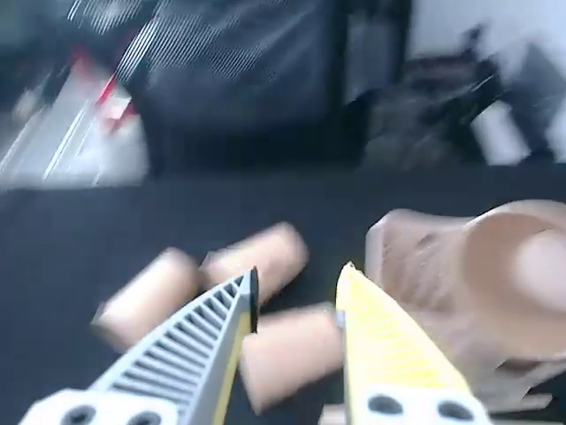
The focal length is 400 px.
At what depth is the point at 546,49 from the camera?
1.091 meters

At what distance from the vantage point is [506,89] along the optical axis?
1270 millimetres

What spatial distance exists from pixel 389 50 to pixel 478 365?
2.072ft

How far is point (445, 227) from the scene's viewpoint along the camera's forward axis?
29.4cm

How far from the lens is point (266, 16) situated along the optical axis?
54.9 centimetres

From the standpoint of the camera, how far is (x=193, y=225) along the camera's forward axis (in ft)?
1.608

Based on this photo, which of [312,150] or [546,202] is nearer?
[546,202]

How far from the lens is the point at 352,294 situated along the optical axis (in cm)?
11.9

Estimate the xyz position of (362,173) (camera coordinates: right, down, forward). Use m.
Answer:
(0.113, -0.043, 0.511)

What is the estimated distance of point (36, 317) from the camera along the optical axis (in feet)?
1.429

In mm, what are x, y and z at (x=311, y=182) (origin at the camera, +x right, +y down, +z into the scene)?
(49, -32, 512)

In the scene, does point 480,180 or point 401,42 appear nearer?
point 480,180

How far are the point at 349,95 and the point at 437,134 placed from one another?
722 millimetres

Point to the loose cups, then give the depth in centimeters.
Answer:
(145, 297), 37.4 centimeters

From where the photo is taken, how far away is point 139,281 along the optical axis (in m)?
0.388

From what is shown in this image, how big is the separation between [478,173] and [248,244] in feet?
0.995

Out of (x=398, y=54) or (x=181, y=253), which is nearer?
(x=181, y=253)

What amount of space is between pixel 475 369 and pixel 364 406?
0.301m
